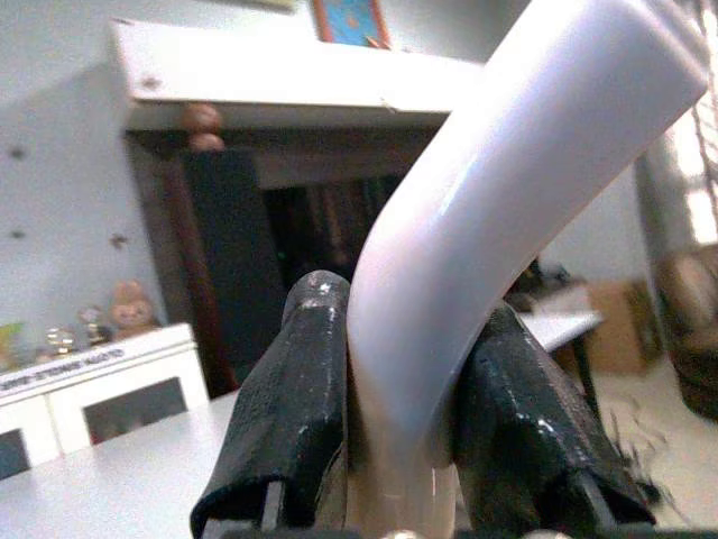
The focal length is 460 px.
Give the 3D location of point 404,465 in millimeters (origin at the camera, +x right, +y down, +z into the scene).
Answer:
(7, 31, 72)

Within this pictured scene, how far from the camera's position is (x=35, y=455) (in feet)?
3.10

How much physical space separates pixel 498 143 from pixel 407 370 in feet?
0.11

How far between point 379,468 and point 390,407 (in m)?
0.01

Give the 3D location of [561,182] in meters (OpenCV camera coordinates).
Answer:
(0.027, -0.011, 0.061)

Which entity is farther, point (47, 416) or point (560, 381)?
point (47, 416)

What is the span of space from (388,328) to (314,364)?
12 millimetres

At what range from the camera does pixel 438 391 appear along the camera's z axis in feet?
0.22

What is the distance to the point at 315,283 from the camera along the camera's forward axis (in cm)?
8.8

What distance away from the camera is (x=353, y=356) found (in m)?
0.07

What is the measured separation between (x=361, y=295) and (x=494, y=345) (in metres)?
0.02

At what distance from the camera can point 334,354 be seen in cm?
6.3

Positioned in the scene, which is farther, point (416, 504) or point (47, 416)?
point (47, 416)

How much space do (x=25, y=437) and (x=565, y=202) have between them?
119.1 centimetres

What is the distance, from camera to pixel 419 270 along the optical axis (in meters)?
0.06

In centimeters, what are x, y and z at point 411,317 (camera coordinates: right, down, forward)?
(0.7, 0.7, 6.4)

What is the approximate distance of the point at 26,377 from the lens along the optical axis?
0.96m

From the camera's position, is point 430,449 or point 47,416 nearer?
point 430,449

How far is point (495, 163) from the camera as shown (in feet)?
0.20

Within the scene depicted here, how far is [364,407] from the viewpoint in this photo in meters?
0.07

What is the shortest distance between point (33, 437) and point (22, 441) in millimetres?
20
